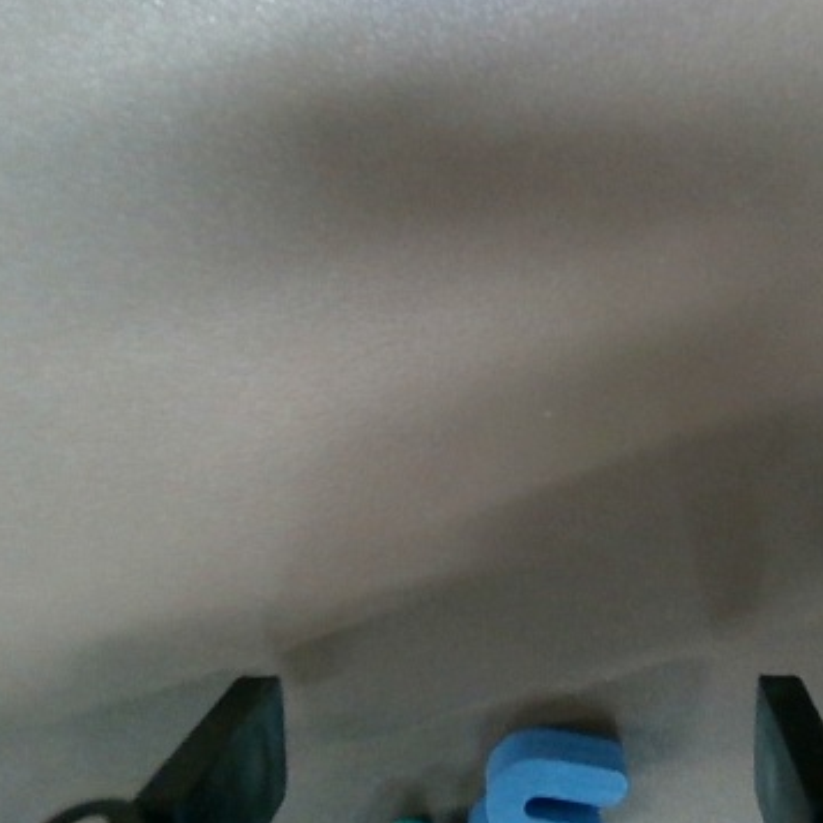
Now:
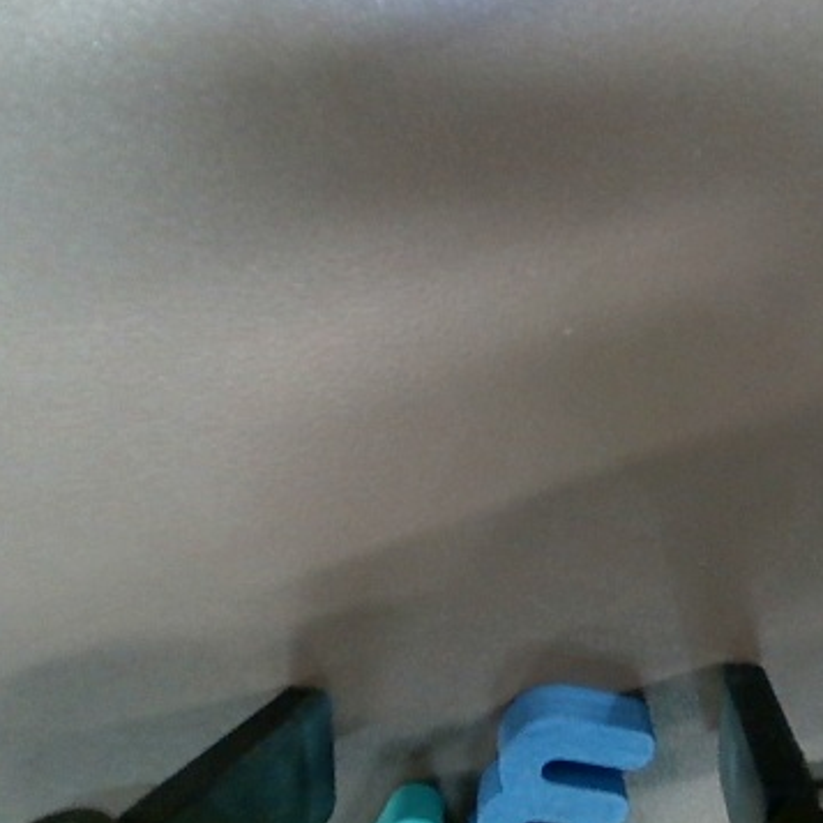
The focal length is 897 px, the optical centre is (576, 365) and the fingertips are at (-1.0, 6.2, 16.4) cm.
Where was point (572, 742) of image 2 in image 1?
[552, 780]
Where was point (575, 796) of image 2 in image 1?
out of view
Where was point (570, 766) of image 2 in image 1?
[551, 803]
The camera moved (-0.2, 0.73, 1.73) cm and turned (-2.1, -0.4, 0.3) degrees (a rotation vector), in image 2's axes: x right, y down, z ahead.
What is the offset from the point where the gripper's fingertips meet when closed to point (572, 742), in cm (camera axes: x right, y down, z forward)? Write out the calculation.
Same point in image 1: (552, 780)
Lens distortion: small
With the camera's turn undone = (552, 780) rotated by (2.1, 0.4, -0.3) degrees = (561, 741)
Disparity in x = 561 - 572 = -11 px
Pixels from centre = 561 - 576 = -15 px
Depth = (focal length × move right - pixels from centre × move ahead) / disparity = (897 × (-0.2) - (-15) × 1.73) / (-11) = (-179.4 - (-25.95)) / (-11) = -153.45 / (-11) = 13.9 cm
Right of the camera = (x - centre x) × depth / focal length = (572 - 576) × 13.9 / 897 = -0.1 cm
Down from the camera = (y - centre y) × depth / focal length = (742 - 365) × 13.9 / 897 = 5.8 cm
Offset = (right, down, depth) - fingertips = (-0.1, 5.8, 13.9) - (-1.0, 6.2, 16.4) = (0.9, -0.4, -2.5) cm
Would closing now pinch that exact spot? yes
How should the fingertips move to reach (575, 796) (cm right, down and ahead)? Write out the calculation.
Same point in image 1: out of view, so can't triangulate
Depth ≈ 14.5 cm
Right of the camera = (x - centre x) × depth / focal length = (575 - 576) × 14.5 / 897 = 0.0 cm
Down from the camera = (y - centre y) × depth / focal length = (796 - 365) × 14.5 / 897 = 7.0 cm
Offset = (right, down, depth) - fingertips = (0.0, 7.0, 14.5) - (-1.0, 6.2, 16.4) = (1.0, 0.8, -1.9) cm
Would closing now pinch that exact spot? yes
